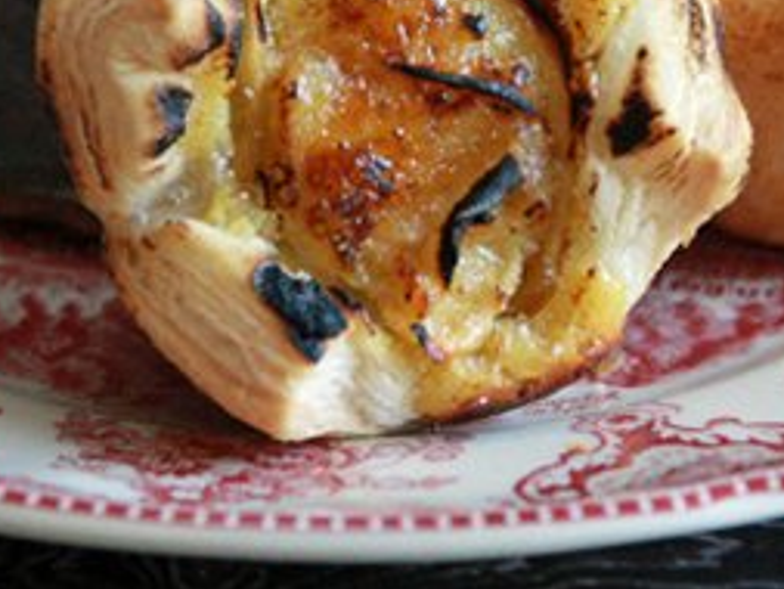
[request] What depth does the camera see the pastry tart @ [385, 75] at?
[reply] about 0.480 meters
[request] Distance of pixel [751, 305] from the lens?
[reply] about 0.517 meters
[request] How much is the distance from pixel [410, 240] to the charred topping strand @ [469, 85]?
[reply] about 0.017 meters
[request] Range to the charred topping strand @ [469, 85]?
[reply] about 0.479 meters
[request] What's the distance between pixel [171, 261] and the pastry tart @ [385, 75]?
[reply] about 0.030 meters
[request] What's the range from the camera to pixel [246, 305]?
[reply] about 0.472 meters
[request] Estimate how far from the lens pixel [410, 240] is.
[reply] about 0.479 meters
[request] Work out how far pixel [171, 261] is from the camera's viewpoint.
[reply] about 0.474 meters
